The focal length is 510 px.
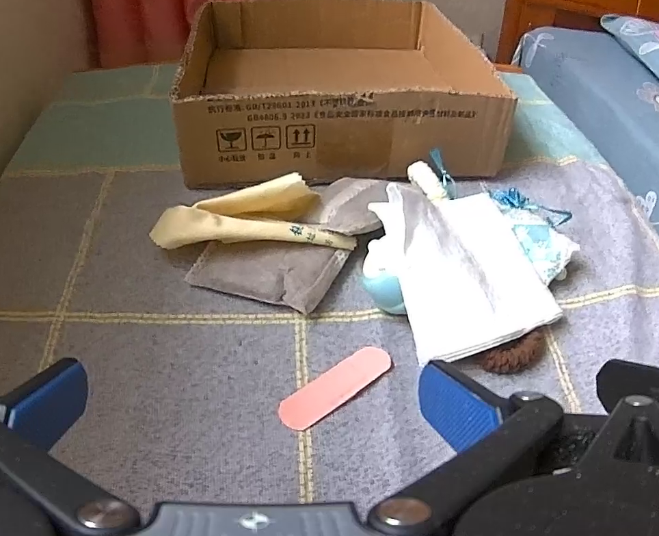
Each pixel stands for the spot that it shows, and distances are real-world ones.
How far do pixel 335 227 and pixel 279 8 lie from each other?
1.053ft

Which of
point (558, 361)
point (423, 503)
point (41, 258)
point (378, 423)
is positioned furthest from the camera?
point (41, 258)

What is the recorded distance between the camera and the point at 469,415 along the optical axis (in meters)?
0.12

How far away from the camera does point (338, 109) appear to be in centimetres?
33.4

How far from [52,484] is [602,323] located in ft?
1.06

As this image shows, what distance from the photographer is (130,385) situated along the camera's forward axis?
0.25m

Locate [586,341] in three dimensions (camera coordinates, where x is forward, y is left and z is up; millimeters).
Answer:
(290, -163, -47)

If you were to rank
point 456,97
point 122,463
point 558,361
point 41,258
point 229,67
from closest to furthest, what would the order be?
point 122,463, point 558,361, point 41,258, point 456,97, point 229,67

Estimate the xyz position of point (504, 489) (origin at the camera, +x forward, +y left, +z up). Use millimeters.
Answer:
(67, -26, -32)

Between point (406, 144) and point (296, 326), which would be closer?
point (296, 326)

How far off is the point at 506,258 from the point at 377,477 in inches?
6.04

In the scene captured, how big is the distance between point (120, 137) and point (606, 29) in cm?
118.0

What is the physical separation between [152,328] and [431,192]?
19.7cm

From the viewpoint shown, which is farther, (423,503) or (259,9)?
(259,9)

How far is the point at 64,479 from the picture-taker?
0.07 meters

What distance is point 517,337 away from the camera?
0.27m

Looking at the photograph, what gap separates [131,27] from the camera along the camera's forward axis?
27.54 inches

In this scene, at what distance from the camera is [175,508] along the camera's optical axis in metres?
0.06

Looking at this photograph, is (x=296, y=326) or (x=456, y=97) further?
(x=456, y=97)

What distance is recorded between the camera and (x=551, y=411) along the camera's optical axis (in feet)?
0.31

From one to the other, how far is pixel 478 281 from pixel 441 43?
1.043ft

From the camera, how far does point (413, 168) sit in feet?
1.14

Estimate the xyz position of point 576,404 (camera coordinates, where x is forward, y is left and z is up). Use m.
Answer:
(0.259, -0.142, -0.077)
